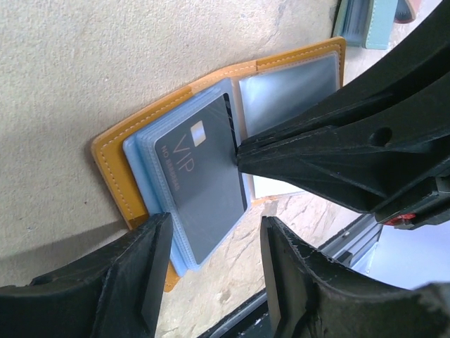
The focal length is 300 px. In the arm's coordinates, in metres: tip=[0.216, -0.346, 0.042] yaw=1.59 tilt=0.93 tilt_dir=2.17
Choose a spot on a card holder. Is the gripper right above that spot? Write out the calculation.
Card holder: at (105, 148)
Going straight down, the gripper lands at: (191, 208)
Error right in the picture ≈ -0.038 m
Error up in the picture ≈ 0.042 m
Picture right, in the arm's axes = (cos(yaw), sin(yaw)) = (cos(1.59), sin(1.59)) = (-0.019, 1.000)
Picture up, in the arm's axes = (-sin(yaw), cos(yaw)) = (-1.000, -0.019)
Move = error right × picture right + error up × picture up = -0.038 × (-0.019, 1.000) + 0.042 × (-1.000, -0.019) = (-0.041, -0.039) m
Goal = tip + move = (0.216, -0.346) + (-0.041, -0.039) = (0.175, -0.385) m
Length of the move = √((-0.041)² + (-0.039)²) = 0.057 m
Lined up (within 0.02 m)? 0.057 ≥ 0.02, so no
